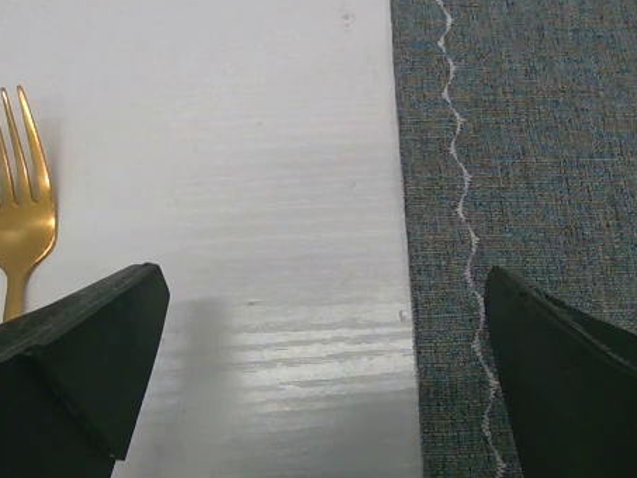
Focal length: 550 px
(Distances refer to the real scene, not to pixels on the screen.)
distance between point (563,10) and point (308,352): 0.17 metres
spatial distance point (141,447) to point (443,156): 0.14 metres
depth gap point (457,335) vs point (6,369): 0.10 metres
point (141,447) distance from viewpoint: 0.18 metres
